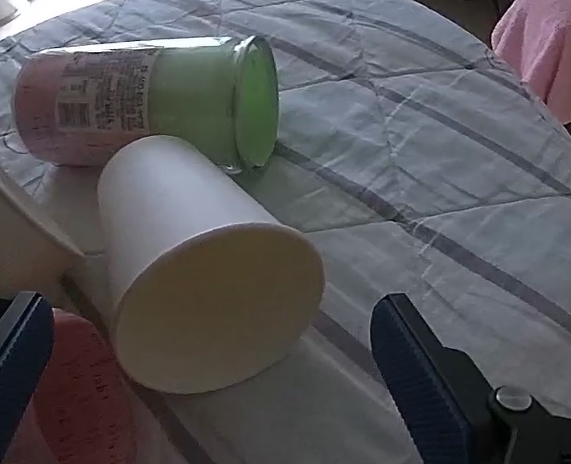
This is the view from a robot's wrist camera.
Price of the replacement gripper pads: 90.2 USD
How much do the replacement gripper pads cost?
The replacement gripper pads cost 90.2 USD.
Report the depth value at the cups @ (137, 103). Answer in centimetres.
It's 20.9 cm away.
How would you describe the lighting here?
Dim and slightly shadowy
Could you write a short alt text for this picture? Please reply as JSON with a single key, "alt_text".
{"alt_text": "A white cup and a pink and green container lying on their sides on a grey striped cloth, with dark gripper fingers at the bottom edges."}
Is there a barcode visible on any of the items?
Yes, a barcode is printed on the label of the pink and green container.
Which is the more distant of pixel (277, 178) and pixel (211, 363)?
It's pixel (277, 178).
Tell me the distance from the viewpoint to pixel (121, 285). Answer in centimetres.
Maybe 13.5 cm.
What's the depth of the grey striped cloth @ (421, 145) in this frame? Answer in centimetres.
Roughly 24.0 cm.
